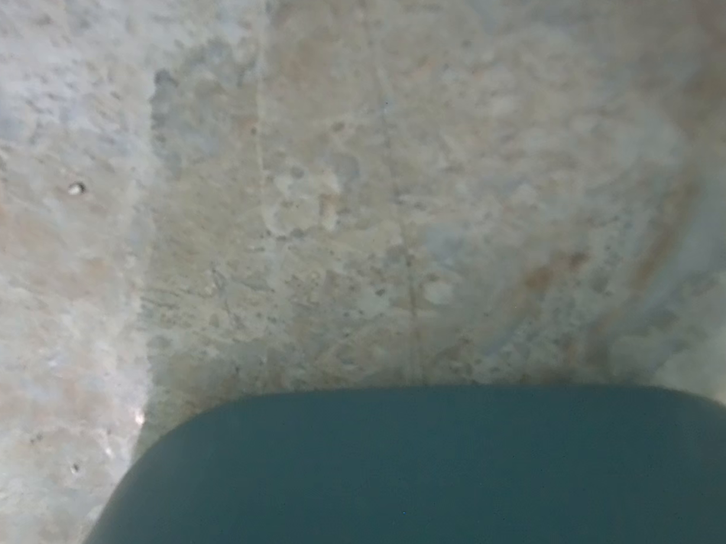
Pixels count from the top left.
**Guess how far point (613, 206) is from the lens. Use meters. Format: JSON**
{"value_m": 0.087}

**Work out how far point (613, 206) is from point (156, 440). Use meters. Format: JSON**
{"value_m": 0.101}

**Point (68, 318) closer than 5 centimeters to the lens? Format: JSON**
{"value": false}

